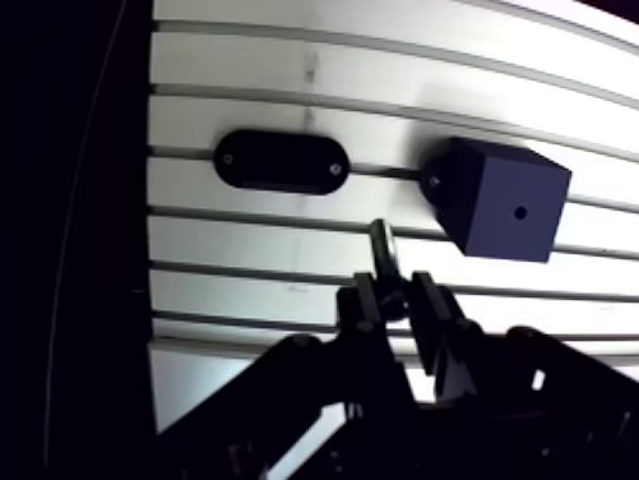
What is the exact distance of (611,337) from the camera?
47.5cm

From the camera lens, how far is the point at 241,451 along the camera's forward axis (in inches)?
3.73

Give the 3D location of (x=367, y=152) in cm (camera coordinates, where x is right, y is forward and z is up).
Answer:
(3.8, 38.0, 6.9)

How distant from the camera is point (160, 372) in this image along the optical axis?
43.3cm

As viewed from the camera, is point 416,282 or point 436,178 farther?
point 436,178

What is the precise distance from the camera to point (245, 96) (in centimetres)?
36.3

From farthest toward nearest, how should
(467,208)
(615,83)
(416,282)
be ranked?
(615,83)
(467,208)
(416,282)

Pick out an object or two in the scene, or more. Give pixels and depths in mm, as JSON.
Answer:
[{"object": "block", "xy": [496, 199], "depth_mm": 326}, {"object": "black holder", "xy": [281, 161], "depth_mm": 363}, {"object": "table", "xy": [278, 78], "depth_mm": 353}]

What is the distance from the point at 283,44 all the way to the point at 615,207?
1.128 ft

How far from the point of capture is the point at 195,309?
424 mm

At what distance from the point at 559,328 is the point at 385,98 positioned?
297 millimetres

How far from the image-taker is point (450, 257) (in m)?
0.42

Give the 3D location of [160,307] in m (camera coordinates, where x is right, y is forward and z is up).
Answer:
(-0.143, 0.421, -0.060)

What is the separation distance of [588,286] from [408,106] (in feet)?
0.87

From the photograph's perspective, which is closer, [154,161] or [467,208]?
[467,208]

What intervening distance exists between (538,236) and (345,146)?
16.4 centimetres

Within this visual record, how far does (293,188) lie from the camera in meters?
0.37

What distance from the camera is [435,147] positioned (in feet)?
1.25
